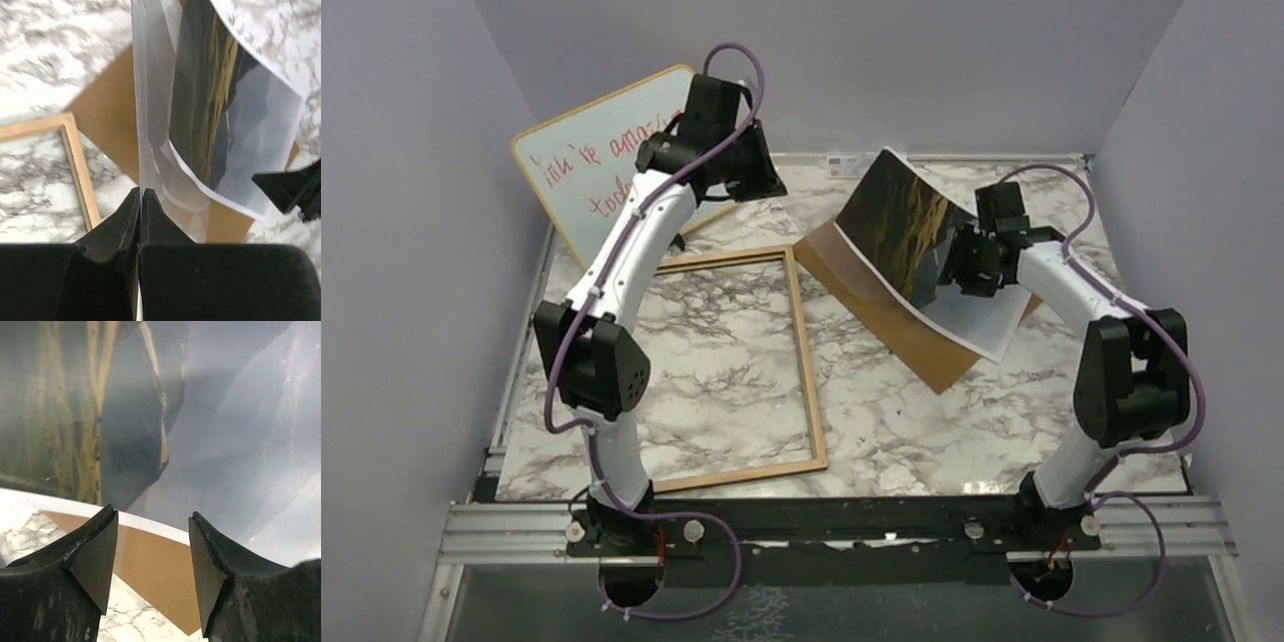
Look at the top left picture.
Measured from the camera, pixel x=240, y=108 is 54.9 centimetres away.
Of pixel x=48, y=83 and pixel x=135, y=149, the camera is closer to pixel x=48, y=83.
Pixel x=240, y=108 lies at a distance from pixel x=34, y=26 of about 37.2 centimetres.
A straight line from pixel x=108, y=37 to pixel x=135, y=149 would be 17.4 centimetres long.
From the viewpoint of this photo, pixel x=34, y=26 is 37.8 centimetres away.
